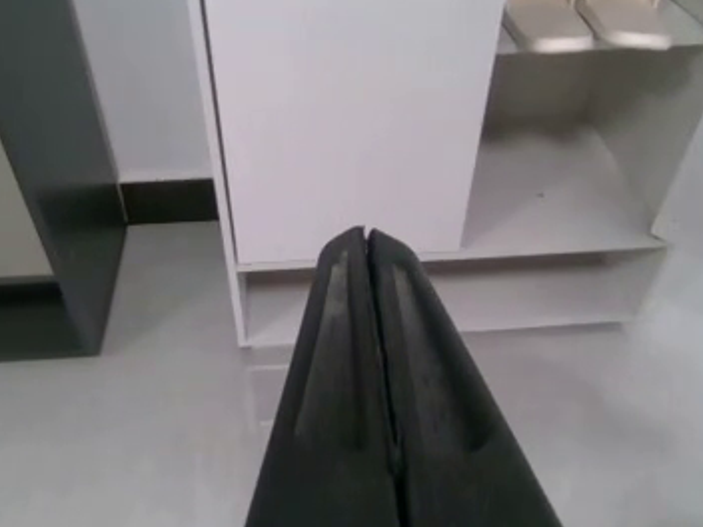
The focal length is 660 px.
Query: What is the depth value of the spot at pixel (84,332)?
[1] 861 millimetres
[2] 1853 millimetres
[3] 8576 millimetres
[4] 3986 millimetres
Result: 1
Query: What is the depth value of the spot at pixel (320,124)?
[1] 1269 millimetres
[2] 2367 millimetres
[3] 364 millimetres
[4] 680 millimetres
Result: 4
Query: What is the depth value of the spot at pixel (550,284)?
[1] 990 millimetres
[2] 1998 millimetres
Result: 1
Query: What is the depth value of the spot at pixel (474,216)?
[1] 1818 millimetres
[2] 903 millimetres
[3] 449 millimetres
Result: 2
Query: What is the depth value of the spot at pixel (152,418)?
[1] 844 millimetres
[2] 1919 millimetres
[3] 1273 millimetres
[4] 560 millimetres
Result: 1
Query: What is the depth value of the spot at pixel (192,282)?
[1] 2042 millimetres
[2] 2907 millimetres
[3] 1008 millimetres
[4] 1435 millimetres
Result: 3
